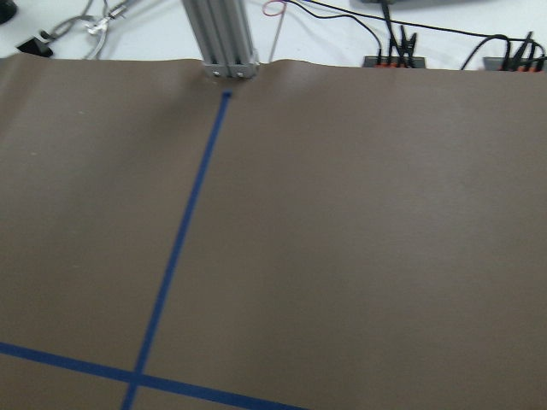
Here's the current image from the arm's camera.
Answer this for the image: pixel (243, 308) closer to the camera than pixel (159, 49)? (Y/N)
Y
How long would a straight line from pixel (444, 82) to pixel (193, 395) be? Tell me briefly.
approx 435 mm
Report the depth value at pixel (444, 82). Tell me briefly.
468 mm.
